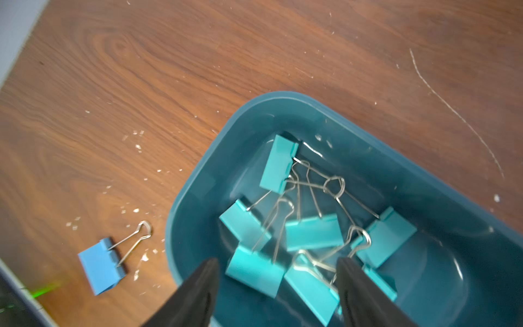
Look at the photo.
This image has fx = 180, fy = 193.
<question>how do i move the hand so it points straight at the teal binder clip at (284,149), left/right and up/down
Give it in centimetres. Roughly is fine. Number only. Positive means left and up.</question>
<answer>(-1, 2)</answer>
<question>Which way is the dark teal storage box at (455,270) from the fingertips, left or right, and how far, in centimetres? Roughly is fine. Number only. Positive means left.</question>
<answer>-16</answer>
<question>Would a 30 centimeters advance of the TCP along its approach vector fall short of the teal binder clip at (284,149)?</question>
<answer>no</answer>
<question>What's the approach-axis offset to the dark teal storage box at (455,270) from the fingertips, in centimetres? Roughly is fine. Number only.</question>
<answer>4</answer>
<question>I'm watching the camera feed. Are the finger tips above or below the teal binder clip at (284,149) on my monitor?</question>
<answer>below</answer>
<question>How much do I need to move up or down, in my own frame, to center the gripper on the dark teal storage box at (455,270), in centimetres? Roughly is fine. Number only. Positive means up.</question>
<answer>-6</answer>
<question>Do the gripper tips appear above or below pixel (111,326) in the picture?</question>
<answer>above</answer>
